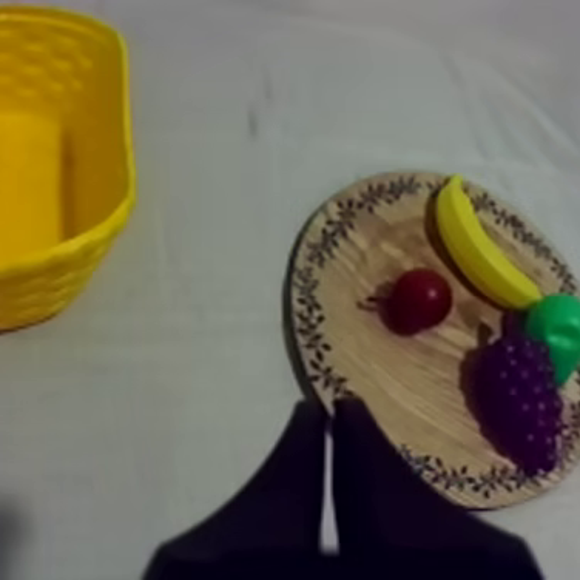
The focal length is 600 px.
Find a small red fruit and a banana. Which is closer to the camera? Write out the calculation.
Small red fruit: pixel (417, 307), depth: about 47.0 cm
Banana: pixel (495, 276), depth: about 52.0 cm
Comparison: 47.0 < 52.0
Closer: small red fruit
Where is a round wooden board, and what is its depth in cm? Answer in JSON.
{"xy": [366, 241], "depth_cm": 52.2}
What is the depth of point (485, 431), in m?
0.476
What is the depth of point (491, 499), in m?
0.439
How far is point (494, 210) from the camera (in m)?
0.591
